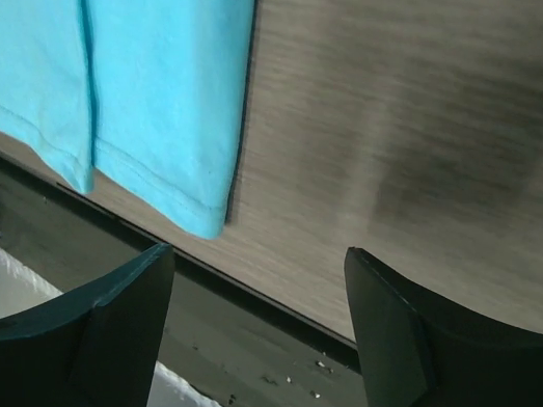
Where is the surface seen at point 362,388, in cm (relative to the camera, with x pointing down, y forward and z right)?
(9.3, 20.3, 4.6)

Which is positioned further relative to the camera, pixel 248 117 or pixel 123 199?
pixel 123 199

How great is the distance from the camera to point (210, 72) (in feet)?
0.530

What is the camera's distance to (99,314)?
0.273 ft

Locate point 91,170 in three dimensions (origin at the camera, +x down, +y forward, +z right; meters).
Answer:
(-0.019, 0.233, -0.104)

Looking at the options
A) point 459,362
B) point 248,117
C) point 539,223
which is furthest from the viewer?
point 248,117

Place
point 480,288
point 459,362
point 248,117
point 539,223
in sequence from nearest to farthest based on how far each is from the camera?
1. point 459,362
2. point 539,223
3. point 480,288
4. point 248,117

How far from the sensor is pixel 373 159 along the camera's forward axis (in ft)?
0.481

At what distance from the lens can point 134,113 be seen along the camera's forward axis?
0.666 ft

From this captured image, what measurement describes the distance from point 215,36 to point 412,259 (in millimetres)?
113

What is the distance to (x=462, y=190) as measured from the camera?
5.29 inches

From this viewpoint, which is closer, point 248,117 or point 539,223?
point 539,223

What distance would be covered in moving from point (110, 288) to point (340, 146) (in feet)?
0.307

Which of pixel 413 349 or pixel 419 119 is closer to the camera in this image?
pixel 413 349

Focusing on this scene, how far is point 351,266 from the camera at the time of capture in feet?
0.460

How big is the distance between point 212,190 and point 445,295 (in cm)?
10.7

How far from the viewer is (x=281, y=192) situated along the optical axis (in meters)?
0.176

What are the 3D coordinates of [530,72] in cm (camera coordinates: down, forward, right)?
(-3.6, 11.0, 7.0)

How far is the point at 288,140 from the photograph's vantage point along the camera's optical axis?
162 mm

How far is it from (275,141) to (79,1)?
11.6 centimetres

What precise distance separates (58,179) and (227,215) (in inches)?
5.81

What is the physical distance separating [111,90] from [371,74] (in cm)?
13.5

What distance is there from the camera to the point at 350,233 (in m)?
0.167
